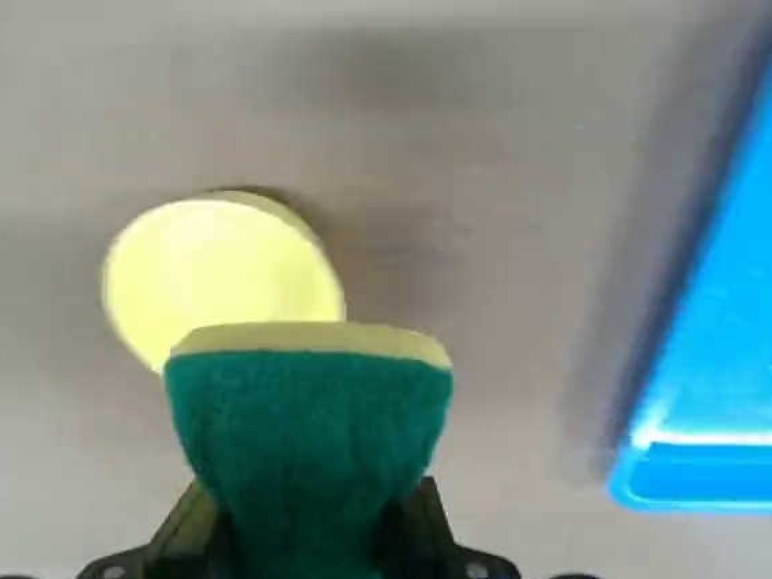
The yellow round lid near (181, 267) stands 4.4 centimetres high.
